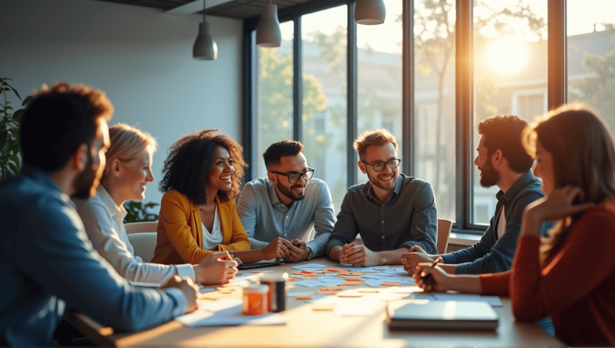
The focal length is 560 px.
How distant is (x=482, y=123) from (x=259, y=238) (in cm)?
164

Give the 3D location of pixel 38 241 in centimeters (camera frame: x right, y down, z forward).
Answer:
(-63, 16, 132)

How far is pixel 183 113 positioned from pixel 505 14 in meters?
3.47

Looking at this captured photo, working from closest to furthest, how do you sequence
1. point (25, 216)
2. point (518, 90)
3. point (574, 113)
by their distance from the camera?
point (25, 216) → point (574, 113) → point (518, 90)

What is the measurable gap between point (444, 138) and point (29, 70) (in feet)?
12.5

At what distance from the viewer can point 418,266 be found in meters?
2.14

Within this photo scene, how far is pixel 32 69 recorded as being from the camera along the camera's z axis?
524 cm

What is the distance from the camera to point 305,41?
5.81 metres

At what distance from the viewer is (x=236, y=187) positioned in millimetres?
3176

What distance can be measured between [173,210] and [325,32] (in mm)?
3402

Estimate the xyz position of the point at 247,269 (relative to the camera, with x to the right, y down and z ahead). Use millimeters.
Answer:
(-284, 448, 2654)

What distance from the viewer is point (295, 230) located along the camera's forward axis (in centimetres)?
360

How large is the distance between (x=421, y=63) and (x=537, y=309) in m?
3.44

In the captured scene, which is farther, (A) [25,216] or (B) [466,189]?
(B) [466,189]

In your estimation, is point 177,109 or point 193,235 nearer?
point 193,235

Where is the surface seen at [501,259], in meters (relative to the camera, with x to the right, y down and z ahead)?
(0.77, 0.34, 2.23)

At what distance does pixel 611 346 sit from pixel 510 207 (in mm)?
933

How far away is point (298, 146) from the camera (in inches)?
138

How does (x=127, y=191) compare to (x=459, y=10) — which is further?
(x=459, y=10)

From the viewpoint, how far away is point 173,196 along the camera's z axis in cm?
277

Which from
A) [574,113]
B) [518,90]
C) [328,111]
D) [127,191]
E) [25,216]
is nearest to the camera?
[25,216]

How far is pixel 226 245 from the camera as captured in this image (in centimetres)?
289

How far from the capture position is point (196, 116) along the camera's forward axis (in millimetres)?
6215
